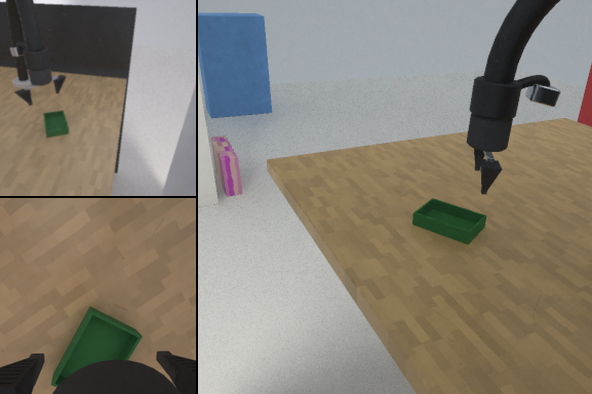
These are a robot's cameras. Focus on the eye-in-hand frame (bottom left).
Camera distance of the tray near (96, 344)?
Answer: 21.1 cm
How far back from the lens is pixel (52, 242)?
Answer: 18.6 cm
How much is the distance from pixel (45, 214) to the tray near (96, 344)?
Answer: 15.5 cm
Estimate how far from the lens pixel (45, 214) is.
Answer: 18.1 cm
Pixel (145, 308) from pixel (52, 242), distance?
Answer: 13.0 cm
